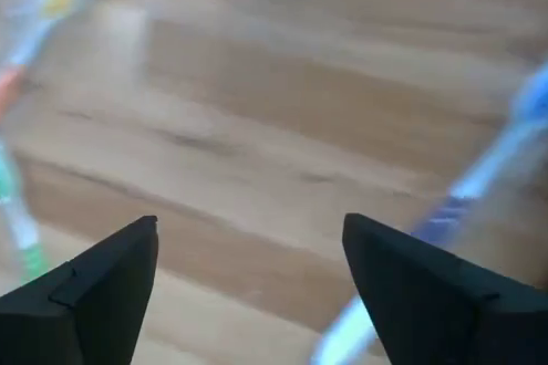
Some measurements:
1. Tell me if the tool tip is pointed at the plastic-wrapped toothbrush at (541,104) with no more than 4.9 cm of miss. (yes/no)
No
2. How far back from the lens is the plastic-wrapped toothbrush at (541,104) (cm)? Leave out the unit.
13.3
